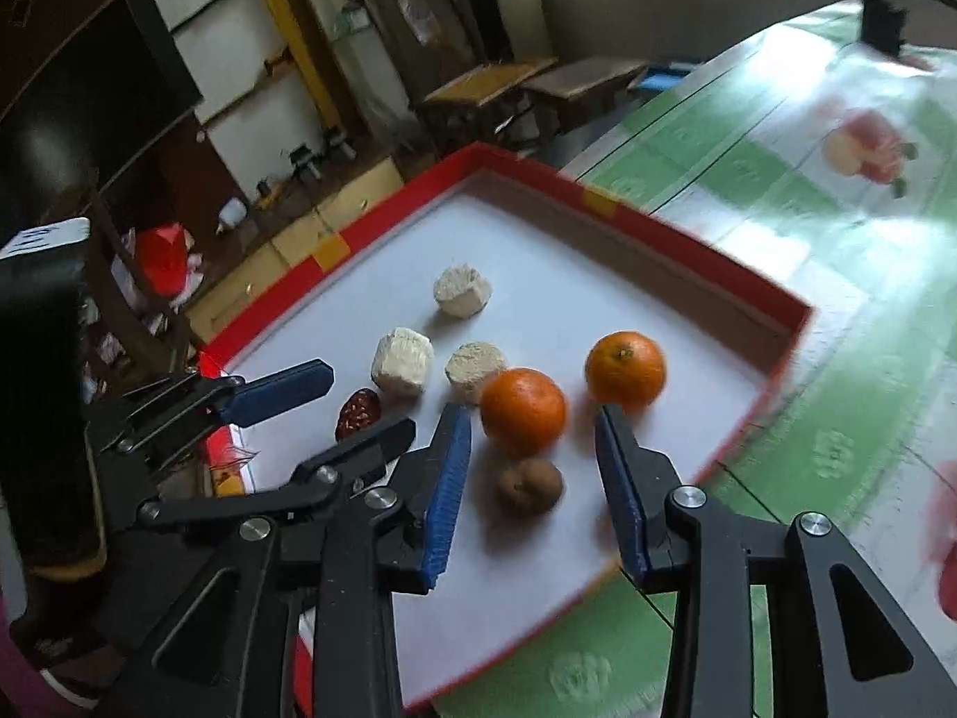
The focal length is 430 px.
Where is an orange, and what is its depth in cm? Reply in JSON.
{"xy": [523, 409], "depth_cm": 15.4}
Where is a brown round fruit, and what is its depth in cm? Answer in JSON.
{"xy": [531, 484], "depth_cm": 14.3}
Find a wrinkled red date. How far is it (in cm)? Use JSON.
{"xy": [362, 409], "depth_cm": 18.8}
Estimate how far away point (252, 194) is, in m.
1.61
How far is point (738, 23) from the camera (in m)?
1.05
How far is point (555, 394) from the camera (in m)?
0.16
